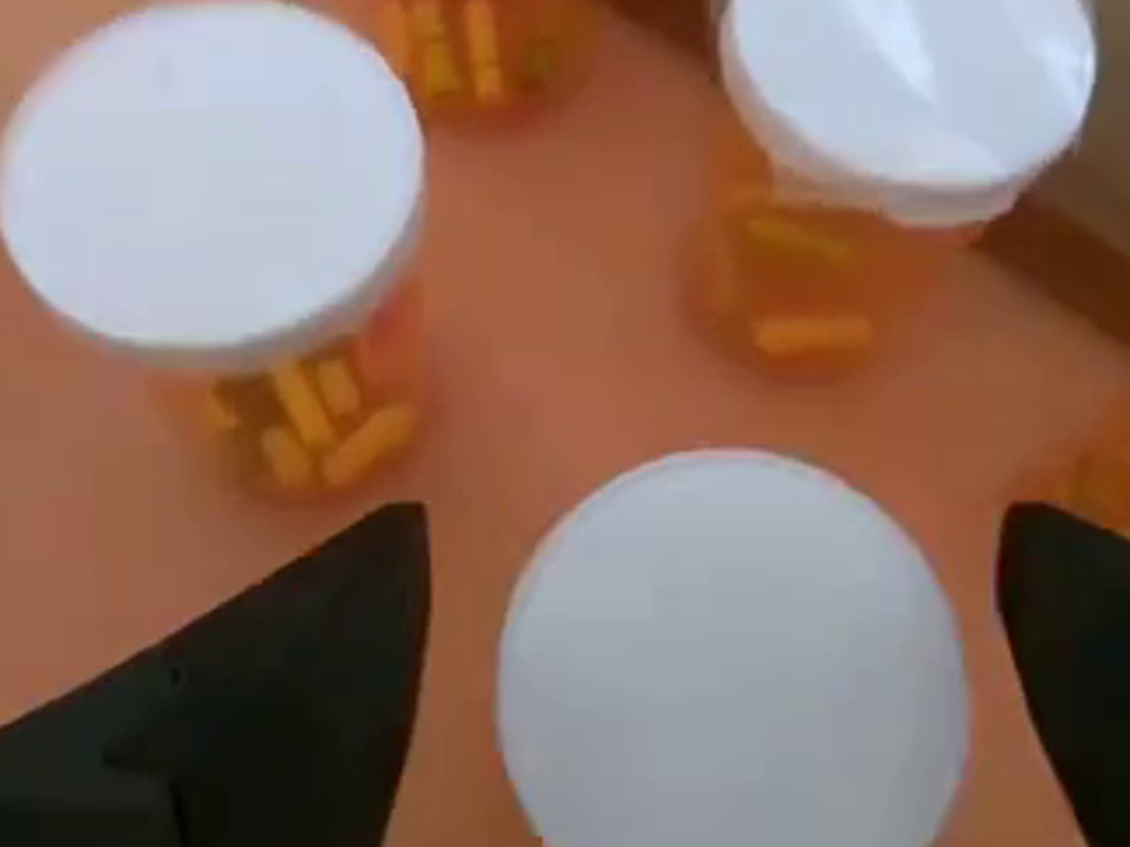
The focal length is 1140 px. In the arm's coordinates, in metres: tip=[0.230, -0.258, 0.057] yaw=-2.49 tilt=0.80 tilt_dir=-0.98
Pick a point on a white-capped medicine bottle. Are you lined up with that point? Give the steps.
White-capped medicine bottle: at (729, 691)
Spot straight below the gripper: (712, 543)
Error right in the image: about 0.001 m
Error up in the image: about -0.013 m
Image right, in the arm's axes = (cos(yaw), sin(yaw)) = (cos(-2.49), sin(-2.49)) = (-0.795, -0.606)
Image up, in the arm's axes = (-sin(yaw), cos(yaw)) = (0.606, -0.795)
Move = error right * image right + error up * image up = 0.001 * (-0.795, -0.606) + (-0.013) * (0.606, -0.795) = (-0.009, 0.010) m
Goal = tip + move = (0.230, -0.258) + (-0.009, 0.010) = (0.221, -0.248) m
Length of the move = sqrt((-0.009)^2 + 0.010^2) = 0.013 m
Lined up (within 0.02 m)? 0.013 < 0.02, so yes
